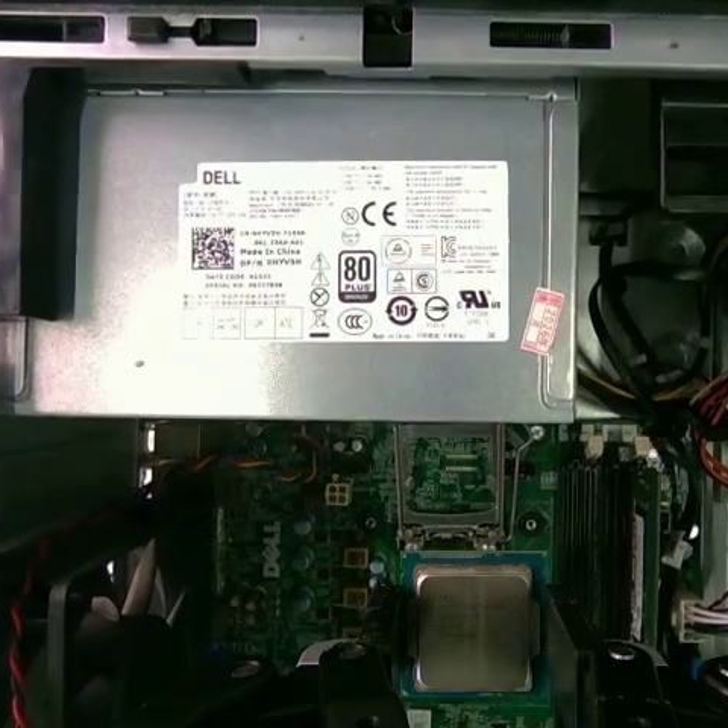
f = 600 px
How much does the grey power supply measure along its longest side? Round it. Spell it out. five inches
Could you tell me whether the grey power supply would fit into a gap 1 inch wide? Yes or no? no
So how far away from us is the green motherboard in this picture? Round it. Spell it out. eleven inches
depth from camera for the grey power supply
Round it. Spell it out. six inches
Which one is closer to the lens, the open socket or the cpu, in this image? the cpu
